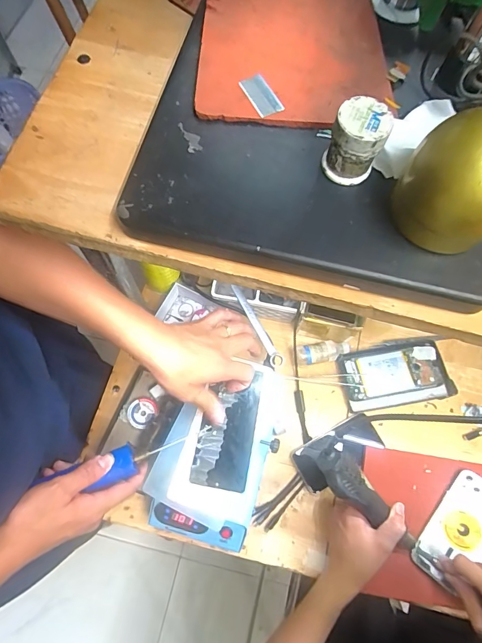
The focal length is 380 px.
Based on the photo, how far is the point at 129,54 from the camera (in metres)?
0.328

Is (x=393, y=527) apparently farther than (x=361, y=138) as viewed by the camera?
Yes

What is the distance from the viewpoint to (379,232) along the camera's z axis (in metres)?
0.248

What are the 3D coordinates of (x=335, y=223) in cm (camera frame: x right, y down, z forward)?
(6.3, -6.6, 25.3)

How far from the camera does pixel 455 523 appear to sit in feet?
1.767

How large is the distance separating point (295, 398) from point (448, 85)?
0.457m

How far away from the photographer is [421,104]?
0.280 meters

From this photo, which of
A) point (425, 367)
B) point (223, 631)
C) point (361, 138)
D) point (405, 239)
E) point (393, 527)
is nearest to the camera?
point (361, 138)

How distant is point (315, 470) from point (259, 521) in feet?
0.370

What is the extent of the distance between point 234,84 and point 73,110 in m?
0.133

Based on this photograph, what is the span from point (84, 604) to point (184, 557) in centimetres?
31.4

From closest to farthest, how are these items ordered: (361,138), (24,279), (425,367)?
(361,138), (24,279), (425,367)

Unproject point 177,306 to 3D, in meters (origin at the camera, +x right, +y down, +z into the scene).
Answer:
(-0.113, -0.027, 0.668)

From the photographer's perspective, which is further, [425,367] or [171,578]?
[171,578]

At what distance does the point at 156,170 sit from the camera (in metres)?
0.262

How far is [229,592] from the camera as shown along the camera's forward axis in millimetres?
1114

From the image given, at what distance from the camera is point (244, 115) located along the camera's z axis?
276mm

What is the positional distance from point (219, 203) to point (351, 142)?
9.1 centimetres

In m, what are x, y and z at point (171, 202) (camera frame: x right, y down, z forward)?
(-0.047, -0.081, 0.256)

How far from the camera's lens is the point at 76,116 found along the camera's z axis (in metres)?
0.304

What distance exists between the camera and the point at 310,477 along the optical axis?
58.0 cm

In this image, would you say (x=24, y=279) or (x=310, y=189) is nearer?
(x=310, y=189)

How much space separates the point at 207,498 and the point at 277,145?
387 mm
